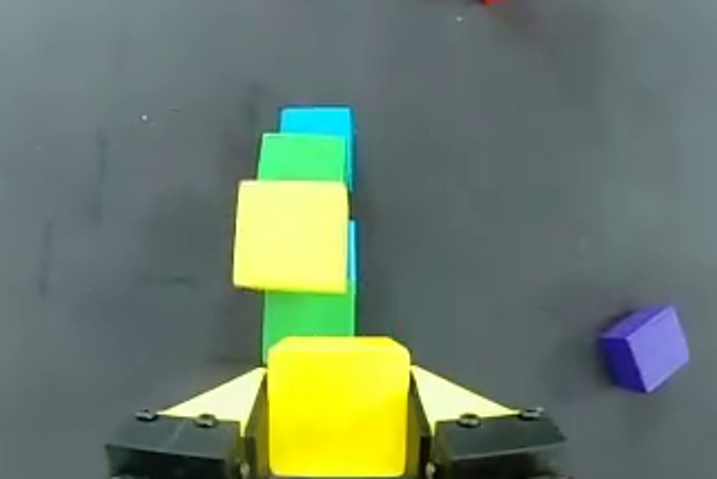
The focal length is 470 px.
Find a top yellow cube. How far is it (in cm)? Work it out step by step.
Location: (292, 221)
Edges: (237, 232), (348, 238)
Size in the image = sqrt((348 - 237)**2 + (238 - 232)**2) = 111 px
Physical size ~ 3.1 cm
Depth = focal length * physical size / size in the image = 470 * 3.1 / 111 = 13.1 cm
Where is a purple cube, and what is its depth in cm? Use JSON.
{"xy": [642, 348], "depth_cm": 16.8}
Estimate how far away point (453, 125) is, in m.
0.228
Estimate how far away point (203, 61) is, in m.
0.245
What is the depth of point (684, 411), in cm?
18.3
